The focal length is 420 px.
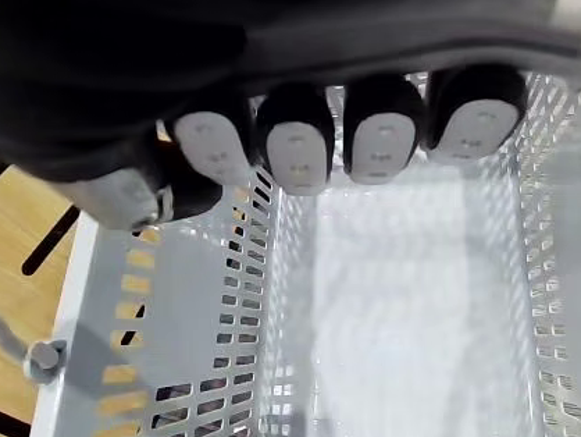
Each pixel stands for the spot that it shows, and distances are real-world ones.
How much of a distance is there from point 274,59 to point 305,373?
0.32 meters

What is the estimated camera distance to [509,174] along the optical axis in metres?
0.33

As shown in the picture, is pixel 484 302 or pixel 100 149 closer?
pixel 100 149

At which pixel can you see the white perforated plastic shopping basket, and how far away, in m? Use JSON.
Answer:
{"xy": [164, 386], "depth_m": 0.243}

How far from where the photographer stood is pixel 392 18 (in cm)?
6.4

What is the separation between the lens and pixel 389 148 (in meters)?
0.08

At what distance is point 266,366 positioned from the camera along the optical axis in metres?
0.35

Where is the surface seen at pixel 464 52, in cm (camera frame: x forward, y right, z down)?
(6.7, 2.9, -2.7)

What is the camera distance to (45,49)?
2.08 inches

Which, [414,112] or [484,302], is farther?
[484,302]

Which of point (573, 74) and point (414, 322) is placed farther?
point (414, 322)

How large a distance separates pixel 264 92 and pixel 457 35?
3.4cm

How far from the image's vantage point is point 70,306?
18.2 centimetres

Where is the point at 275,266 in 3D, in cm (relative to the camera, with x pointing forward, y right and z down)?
(38.3, -1.3, 4.3)

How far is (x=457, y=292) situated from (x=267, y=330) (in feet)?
0.52

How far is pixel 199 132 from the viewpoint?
7.7 centimetres

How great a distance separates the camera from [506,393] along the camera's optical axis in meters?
0.31

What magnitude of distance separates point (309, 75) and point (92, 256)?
0.503 feet
